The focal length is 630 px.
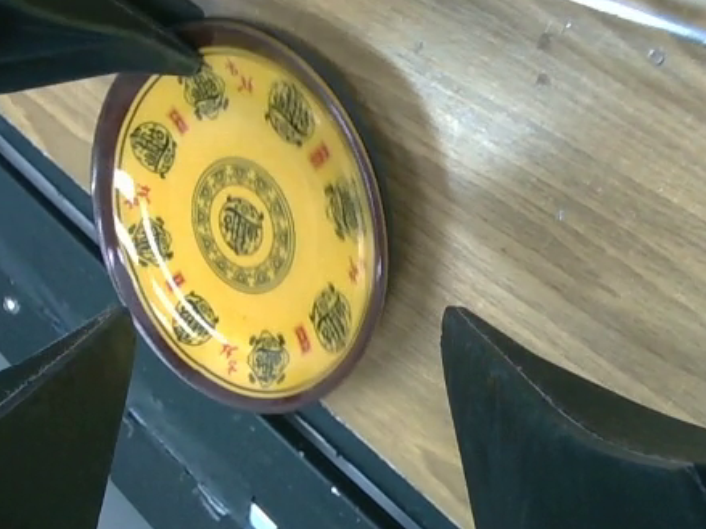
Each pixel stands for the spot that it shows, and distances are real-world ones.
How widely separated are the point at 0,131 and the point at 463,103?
0.939ft

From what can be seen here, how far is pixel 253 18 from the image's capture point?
0.236m

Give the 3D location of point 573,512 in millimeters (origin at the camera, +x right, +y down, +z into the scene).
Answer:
(27, 30, 79)

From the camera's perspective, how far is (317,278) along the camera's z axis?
0.235m

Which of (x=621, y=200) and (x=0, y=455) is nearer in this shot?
(x=0, y=455)

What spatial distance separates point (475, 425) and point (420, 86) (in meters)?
0.124

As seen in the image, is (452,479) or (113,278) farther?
(113,278)

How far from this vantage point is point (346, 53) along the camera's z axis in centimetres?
21.9

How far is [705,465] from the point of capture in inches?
2.13

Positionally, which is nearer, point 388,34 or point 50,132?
point 388,34

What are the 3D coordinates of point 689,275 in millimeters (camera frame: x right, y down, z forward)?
(94, 3, 183)

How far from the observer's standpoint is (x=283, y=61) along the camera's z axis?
0.708ft

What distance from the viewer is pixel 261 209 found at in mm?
244

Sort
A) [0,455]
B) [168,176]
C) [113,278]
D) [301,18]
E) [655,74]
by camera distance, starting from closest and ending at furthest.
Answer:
[0,455], [655,74], [301,18], [168,176], [113,278]

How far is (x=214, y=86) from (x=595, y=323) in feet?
0.527

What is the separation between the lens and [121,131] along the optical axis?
0.267m

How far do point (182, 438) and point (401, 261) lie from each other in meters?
0.169

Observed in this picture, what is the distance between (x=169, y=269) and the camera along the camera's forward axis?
0.278 meters

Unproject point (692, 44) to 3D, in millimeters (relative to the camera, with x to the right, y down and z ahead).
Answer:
(88, -57, 167)

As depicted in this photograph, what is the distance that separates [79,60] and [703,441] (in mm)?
214

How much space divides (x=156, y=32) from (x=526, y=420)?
17.7 centimetres

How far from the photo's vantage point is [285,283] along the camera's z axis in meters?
0.245

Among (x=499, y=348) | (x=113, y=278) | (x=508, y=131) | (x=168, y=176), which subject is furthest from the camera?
(x=113, y=278)
